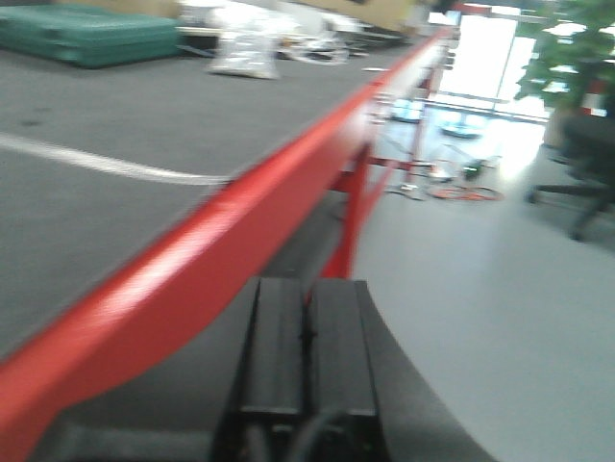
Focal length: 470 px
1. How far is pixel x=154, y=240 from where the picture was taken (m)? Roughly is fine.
roughly 0.32 metres
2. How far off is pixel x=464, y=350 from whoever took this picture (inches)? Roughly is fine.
roughly 64 inches
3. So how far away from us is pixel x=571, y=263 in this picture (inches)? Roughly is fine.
roughly 89 inches
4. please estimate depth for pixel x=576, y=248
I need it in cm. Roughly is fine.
roughly 239 centimetres
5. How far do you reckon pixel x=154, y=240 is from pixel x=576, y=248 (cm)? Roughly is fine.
roughly 256 centimetres
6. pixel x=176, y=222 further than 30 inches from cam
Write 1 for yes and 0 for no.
0
